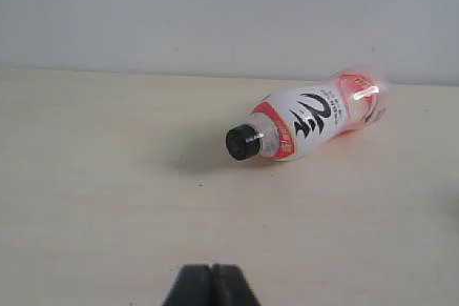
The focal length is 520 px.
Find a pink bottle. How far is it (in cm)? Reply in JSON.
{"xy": [312, 115], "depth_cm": 47.3}
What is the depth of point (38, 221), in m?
0.42
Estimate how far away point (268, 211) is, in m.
0.44
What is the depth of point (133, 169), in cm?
48.9
